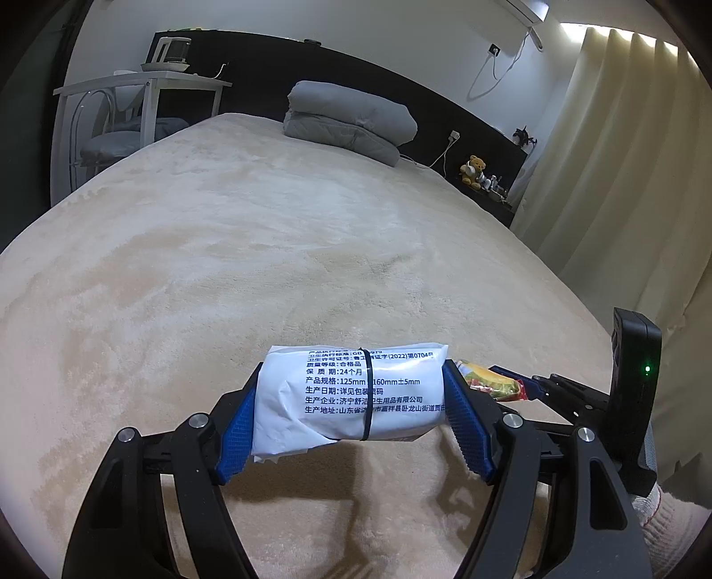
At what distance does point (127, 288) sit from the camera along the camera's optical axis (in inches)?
7.14

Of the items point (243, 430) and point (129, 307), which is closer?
point (243, 430)

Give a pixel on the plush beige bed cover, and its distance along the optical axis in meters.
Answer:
(266, 249), 0.303 meters

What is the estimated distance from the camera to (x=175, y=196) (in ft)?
1.089

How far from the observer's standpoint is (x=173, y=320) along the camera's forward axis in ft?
0.584

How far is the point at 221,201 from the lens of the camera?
0.362m

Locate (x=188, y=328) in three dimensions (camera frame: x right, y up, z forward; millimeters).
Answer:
(-128, -24, 179)

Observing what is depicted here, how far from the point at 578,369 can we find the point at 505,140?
2.204m

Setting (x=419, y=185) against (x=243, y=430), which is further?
(x=419, y=185)

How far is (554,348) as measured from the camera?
0.397 meters

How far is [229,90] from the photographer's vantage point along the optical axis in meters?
1.225

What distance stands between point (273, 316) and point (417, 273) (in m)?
0.234

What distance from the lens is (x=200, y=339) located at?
0.177 meters

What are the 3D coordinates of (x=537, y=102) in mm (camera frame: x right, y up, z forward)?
(1604, 1737, 1590)

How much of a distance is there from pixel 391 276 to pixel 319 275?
0.353 ft

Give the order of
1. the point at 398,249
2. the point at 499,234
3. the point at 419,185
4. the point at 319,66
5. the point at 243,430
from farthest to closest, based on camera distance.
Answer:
the point at 319,66, the point at 419,185, the point at 499,234, the point at 398,249, the point at 243,430

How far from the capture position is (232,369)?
0.172 metres

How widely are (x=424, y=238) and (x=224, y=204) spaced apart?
1.213ft

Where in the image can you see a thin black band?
(370, 396)
